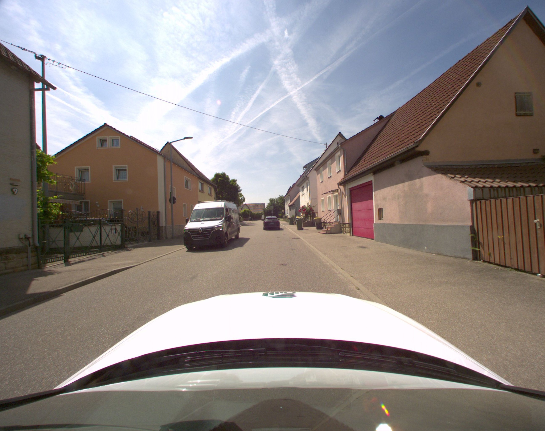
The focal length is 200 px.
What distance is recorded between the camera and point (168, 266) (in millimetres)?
6821

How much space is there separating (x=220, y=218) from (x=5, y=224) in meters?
7.14

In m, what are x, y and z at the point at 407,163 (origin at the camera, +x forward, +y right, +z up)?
(7.69, 4.95, 1.90)

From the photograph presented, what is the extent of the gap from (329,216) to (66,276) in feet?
50.3

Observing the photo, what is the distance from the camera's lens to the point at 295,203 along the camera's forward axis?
118ft

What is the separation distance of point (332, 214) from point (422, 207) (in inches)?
358

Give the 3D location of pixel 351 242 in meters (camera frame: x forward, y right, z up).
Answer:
(10.14, 3.74, -1.37)

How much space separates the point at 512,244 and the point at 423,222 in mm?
2705

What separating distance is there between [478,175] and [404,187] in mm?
2124

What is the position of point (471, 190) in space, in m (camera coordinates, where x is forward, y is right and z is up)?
(5.38, 5.14, 0.61)

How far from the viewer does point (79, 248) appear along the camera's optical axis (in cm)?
1064

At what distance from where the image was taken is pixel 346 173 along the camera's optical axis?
13.3 meters

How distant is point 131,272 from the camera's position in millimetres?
6415

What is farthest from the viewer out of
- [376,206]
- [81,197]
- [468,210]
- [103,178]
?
[103,178]

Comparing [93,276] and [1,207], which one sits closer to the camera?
[93,276]

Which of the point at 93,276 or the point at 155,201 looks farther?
the point at 155,201

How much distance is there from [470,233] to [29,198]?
13501mm

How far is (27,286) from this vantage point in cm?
491

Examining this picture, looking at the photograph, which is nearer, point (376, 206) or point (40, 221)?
point (40, 221)

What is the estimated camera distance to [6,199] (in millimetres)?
6207

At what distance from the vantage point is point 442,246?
6247 millimetres

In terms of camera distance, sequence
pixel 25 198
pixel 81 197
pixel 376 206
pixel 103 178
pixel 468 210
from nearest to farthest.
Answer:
pixel 468 210 < pixel 25 198 < pixel 376 206 < pixel 81 197 < pixel 103 178

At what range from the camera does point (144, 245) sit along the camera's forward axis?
480 inches
